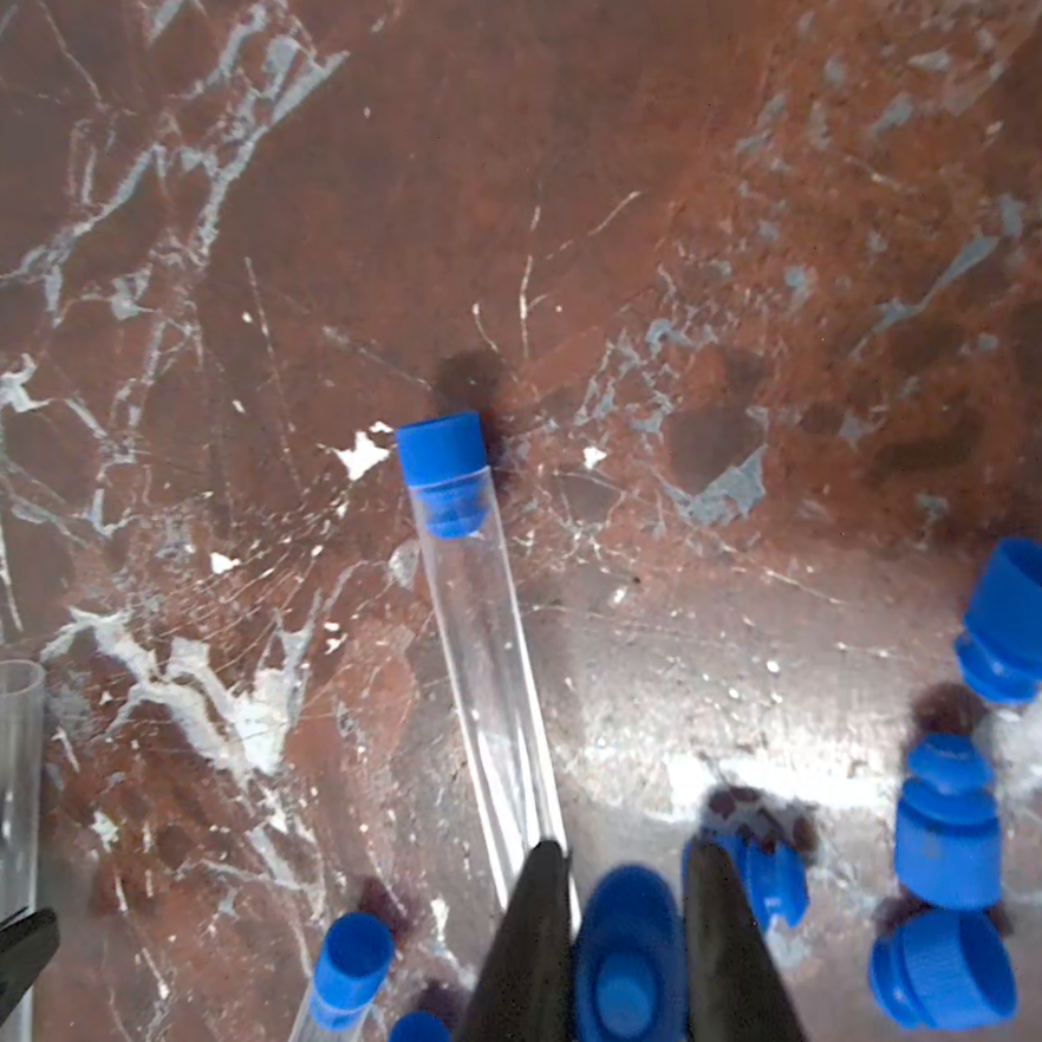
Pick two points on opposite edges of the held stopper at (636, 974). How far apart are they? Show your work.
True size ≈ 1.1 cm
Edges: (575, 974), (685, 974)
Size in the image = 685 - 575 = 110 px
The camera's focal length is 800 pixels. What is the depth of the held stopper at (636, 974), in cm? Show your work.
Distance = focal length · true size / size in the image = 800 · 1.1 / 110 = 8.0 cm
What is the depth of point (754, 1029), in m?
0.067
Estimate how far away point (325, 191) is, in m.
0.157
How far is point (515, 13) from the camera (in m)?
0.137
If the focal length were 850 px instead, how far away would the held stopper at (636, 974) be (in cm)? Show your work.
Distance = focal length · true size / size in the image = 850 · 1.1 / 110 = 8.5 cm
